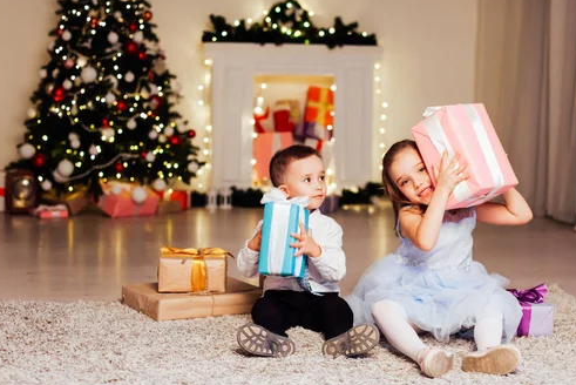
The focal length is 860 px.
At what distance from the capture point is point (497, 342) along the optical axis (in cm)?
227

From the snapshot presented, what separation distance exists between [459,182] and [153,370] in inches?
37.6

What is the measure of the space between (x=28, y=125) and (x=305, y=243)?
4.25 metres

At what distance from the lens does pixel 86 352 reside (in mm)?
2302

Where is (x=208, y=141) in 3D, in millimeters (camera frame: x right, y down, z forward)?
(-648, -414, 6950)

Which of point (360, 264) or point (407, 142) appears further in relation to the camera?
point (360, 264)

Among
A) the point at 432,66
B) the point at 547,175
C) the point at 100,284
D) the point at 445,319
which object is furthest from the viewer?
the point at 432,66

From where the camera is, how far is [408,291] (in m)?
2.48

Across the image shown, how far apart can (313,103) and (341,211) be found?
1169 millimetres

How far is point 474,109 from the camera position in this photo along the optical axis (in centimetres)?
240

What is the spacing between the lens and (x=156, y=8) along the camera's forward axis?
6.90 meters

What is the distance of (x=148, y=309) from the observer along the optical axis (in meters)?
2.73

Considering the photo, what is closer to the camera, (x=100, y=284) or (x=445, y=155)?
(x=445, y=155)

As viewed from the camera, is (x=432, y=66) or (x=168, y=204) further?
(x=432, y=66)

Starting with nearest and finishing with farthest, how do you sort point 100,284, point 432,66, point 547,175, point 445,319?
point 445,319 → point 100,284 → point 547,175 → point 432,66

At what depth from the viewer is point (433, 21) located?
23.6 feet

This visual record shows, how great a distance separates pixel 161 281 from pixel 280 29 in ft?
14.3

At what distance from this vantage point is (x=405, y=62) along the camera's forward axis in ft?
23.6

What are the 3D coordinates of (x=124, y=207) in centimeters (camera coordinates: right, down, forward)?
(-109, 10, 573)

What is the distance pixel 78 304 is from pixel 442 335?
1.24m

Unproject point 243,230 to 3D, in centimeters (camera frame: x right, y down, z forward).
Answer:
(-27, 23, 510)

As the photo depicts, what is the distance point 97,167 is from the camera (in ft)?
19.7

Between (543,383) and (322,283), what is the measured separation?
2.43ft
